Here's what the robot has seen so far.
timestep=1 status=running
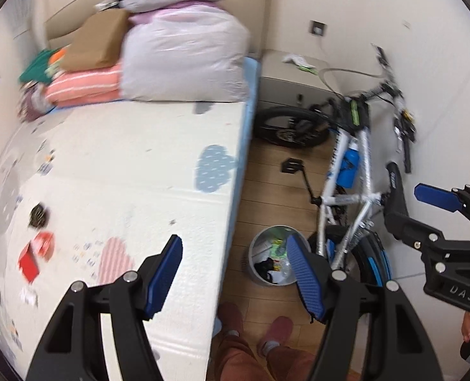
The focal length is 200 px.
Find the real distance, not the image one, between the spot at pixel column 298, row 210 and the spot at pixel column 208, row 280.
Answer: Roughly 74.6 cm.
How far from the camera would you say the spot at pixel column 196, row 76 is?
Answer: Roughly 57.4 cm.
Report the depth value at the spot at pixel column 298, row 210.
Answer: Roughly 102.7 cm.
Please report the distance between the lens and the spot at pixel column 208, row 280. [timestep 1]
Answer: Roughly 41.1 cm.
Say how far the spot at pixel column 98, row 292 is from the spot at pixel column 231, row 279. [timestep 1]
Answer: Roughly 88.2 cm.
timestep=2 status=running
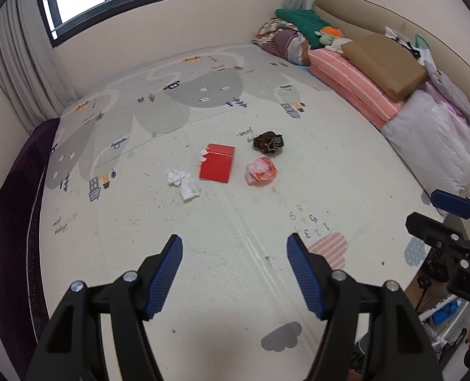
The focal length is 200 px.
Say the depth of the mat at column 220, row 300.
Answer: Roughly 42.0 cm.
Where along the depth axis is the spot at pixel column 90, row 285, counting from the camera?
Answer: Roughly 41.2 cm.
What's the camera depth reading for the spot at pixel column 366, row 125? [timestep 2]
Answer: Roughly 74.1 cm.
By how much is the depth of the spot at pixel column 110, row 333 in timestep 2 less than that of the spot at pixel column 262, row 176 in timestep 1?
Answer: 76.3 cm.
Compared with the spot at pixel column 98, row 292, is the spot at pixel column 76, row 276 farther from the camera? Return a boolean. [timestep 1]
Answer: True
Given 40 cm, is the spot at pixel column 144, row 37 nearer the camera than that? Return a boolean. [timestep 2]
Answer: False
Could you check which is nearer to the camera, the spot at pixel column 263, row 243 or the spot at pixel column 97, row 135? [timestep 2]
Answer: The spot at pixel column 263, row 243.
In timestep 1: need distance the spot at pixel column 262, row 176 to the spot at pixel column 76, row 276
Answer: Roughly 100.7 cm.
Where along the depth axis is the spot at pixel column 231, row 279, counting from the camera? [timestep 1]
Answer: Roughly 86.3 cm.
